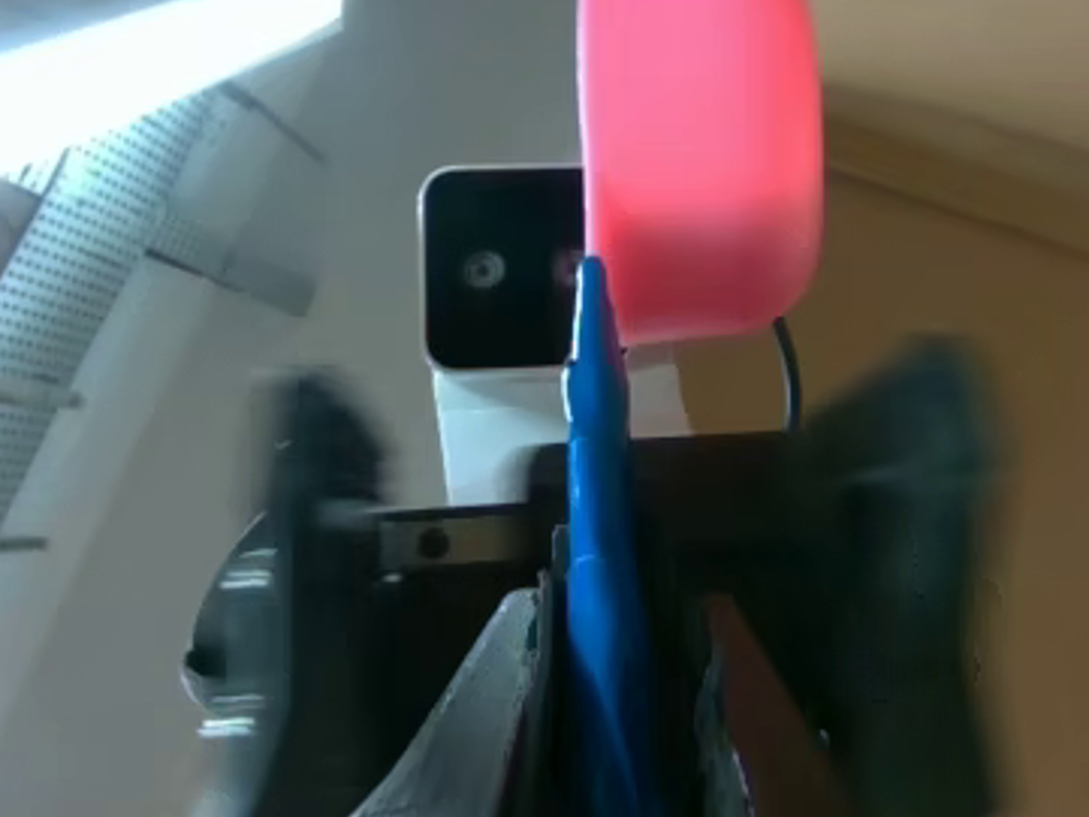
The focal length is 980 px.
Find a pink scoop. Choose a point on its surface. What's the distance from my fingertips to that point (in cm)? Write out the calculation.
Where the fingertips would meet: pixel (624, 638), depth ~ 9.5 cm
Pink scoop: pixel (692, 19), depth ~ 14.3 cm
Forward = object depth - fingertip depth = 14.3 - 9.5 = 4.8 cm
Right of the fingertips ~ 1.0 cm
Down from the fingertips ~ -7.3 cm
Straight-line distance = sqrt(forward**2 + right**2 + down**2) = sqrt(4.8**2 + 1.0**2 + (-7.3)**2) = 8.8 cm
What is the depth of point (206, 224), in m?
2.275
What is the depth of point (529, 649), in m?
0.078
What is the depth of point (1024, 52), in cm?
90.8
